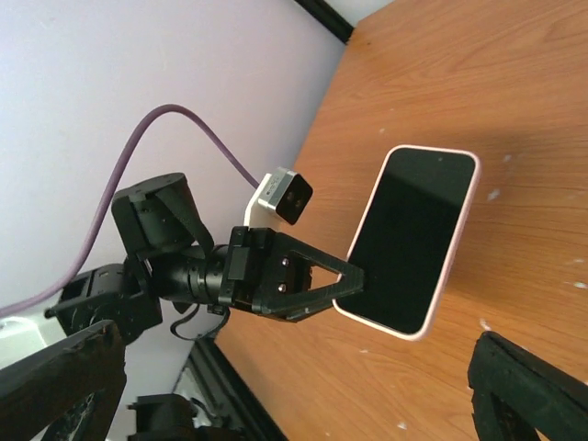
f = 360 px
Q1. Need the left-right offset of the pale phone case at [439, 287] wrt the fingertips.
A1. right: 3.8 inches

Q2. In the approach direction, what's the distance between the fingertips and the pale phone case?
A2. about 5.1 inches

